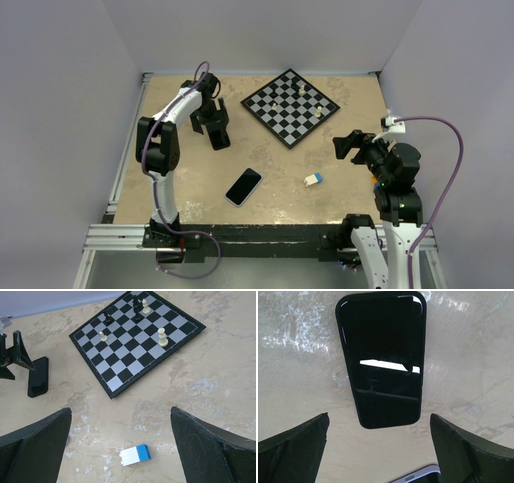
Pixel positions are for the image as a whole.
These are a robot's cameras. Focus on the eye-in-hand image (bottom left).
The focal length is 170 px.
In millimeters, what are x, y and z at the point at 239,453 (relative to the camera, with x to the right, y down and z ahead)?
(40, 24, 63)

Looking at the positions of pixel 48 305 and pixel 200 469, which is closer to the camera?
pixel 200 469

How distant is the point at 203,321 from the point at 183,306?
0.089 meters

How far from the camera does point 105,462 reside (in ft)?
1.347

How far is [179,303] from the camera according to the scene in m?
0.551

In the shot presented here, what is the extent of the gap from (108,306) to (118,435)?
1.456ft

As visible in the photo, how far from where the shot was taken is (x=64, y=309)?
0.720 m

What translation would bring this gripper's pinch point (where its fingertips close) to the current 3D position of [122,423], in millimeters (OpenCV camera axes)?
(-6, 65, 291)

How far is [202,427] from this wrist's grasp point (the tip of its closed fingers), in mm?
71

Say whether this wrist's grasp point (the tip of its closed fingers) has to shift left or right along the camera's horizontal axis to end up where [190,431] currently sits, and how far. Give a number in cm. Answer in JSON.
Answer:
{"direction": "right", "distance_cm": 4.6}

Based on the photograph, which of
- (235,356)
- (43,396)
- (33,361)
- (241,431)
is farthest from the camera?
(33,361)

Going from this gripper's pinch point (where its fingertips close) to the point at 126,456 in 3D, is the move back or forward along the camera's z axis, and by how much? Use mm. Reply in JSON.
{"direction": "forward", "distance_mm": 225}

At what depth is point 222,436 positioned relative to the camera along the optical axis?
0.086 m

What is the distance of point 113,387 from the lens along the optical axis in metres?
0.467

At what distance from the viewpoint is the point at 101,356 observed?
525mm

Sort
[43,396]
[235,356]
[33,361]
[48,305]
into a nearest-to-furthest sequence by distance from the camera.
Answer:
1. [235,356]
2. [43,396]
3. [33,361]
4. [48,305]

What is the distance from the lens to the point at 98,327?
58.3 centimetres

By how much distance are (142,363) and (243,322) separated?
0.281m

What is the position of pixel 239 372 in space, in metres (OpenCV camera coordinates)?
(0.258, -0.033, 0.410)

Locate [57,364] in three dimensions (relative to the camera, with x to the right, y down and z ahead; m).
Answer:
(-0.246, -0.080, 0.596)

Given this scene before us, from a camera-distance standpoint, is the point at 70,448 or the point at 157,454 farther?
the point at 70,448

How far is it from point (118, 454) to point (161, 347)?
296 millimetres

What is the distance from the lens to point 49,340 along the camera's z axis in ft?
2.181

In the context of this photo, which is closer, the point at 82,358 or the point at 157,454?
the point at 157,454

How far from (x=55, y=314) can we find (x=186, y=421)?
77.8cm

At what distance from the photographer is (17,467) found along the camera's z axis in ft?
0.232

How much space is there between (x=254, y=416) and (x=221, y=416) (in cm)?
6.2
